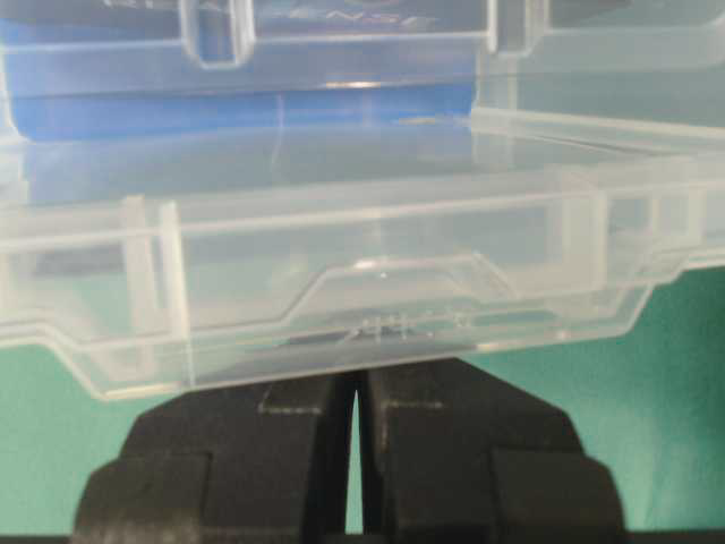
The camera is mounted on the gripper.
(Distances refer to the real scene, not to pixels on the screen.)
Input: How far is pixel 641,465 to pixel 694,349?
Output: approx 2.3 inches
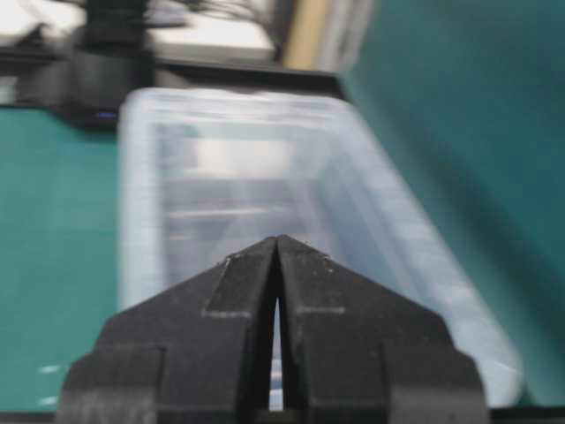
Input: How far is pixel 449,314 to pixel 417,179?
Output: approx 16.3 inches
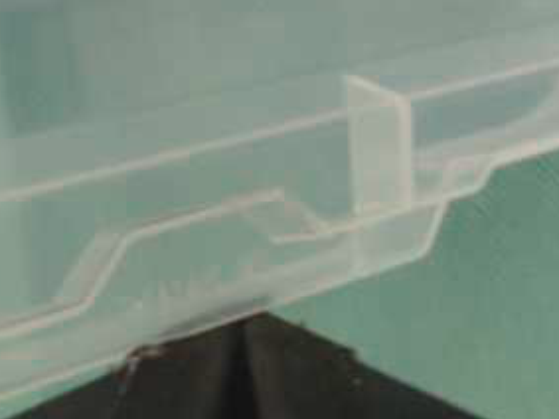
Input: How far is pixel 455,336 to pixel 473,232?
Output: approx 0.8 inches
